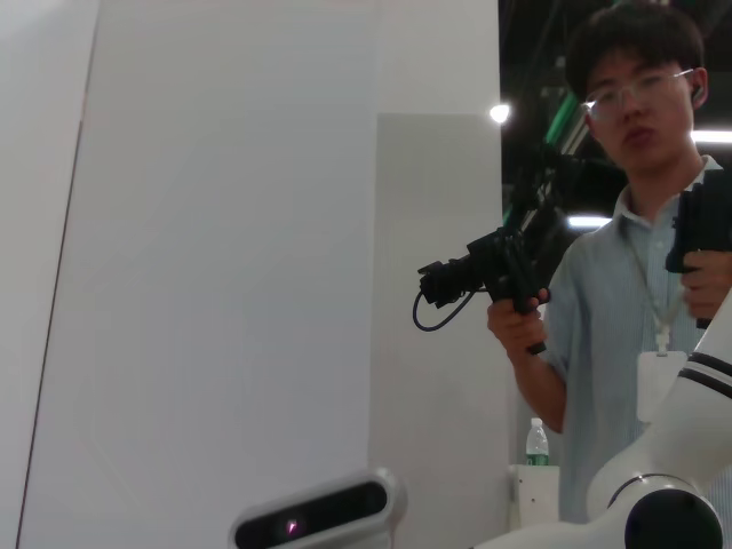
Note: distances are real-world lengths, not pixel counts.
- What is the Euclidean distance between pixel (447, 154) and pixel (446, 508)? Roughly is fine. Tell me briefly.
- About 0.94 m, straight-line.
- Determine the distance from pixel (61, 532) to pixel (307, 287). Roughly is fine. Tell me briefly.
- Around 0.38 m, point to point.
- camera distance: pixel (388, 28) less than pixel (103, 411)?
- No
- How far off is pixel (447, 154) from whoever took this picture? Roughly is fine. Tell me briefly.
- Looks like 1.94 m.
